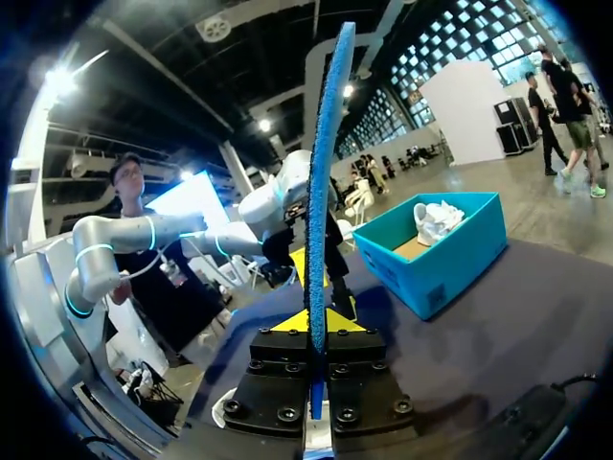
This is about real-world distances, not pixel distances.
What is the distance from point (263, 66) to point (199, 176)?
13.550ft

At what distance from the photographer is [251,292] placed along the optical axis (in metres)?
3.680

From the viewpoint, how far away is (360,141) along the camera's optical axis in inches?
272.30

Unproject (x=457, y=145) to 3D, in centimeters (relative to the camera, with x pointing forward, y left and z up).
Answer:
(426.4, -386.0, 253.1)

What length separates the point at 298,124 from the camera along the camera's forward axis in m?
6.215

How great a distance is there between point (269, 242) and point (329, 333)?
0.675 feet

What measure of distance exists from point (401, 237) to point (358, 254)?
0.213 meters

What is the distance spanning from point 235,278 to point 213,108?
448.8 cm

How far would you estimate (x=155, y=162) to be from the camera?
4.170 meters

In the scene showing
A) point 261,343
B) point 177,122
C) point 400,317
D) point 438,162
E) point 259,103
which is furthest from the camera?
point 438,162

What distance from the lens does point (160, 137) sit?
3624 mm

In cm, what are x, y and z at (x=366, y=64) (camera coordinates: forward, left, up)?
(461.0, -150.1, 547.9)

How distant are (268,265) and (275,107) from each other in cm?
493.1

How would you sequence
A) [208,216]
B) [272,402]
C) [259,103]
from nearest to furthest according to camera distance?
[272,402] → [208,216] → [259,103]

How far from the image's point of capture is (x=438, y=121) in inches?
173.62

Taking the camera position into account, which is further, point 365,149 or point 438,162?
point 365,149

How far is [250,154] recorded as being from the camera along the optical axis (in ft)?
20.723

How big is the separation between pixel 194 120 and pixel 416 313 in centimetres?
600.5

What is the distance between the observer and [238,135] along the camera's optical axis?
5587 millimetres

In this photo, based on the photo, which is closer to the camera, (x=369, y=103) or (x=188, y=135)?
(x=188, y=135)

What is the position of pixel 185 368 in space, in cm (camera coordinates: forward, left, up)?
(183.4, 182.4, -180.6)

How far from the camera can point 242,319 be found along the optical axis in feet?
2.526

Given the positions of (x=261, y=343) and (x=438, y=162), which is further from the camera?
(x=438, y=162)
